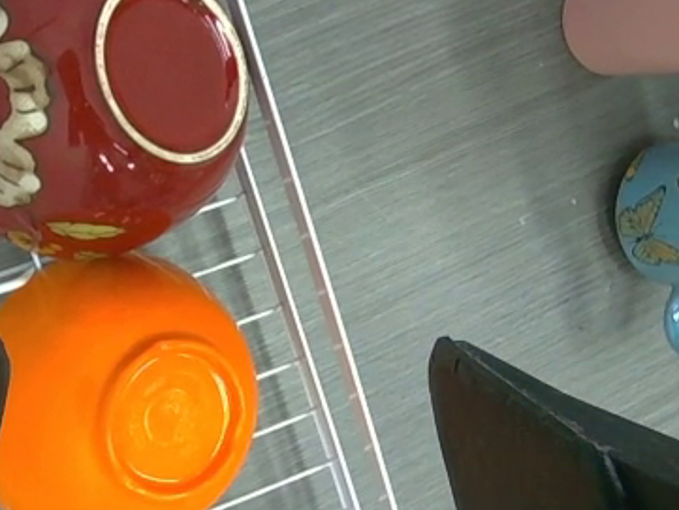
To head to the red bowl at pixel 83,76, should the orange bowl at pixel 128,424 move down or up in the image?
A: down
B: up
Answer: B
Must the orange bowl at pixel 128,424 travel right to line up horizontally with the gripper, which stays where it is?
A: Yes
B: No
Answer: A
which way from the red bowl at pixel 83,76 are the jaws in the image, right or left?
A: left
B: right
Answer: B
